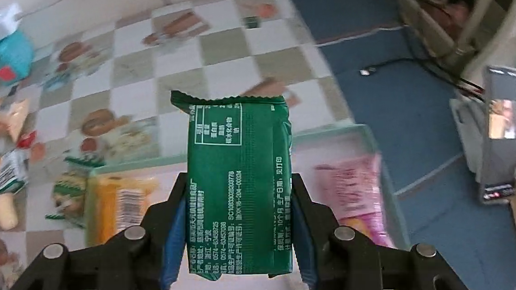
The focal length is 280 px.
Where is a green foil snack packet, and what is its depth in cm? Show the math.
Location: (240, 185)
Opposite edges: (188, 186), (290, 178)
Size in the image = √((290 - 188)² + (186 - 178)²) = 102 px
True size ≈ 3.8 cm
Depth = focal length · true size / size in the image = 280 · 3.8 / 102 = 10.4 cm
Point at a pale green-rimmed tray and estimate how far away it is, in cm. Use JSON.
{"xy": [365, 136], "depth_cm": 26.6}
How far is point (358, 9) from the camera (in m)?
0.412
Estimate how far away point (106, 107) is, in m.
0.341
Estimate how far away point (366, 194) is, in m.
0.216
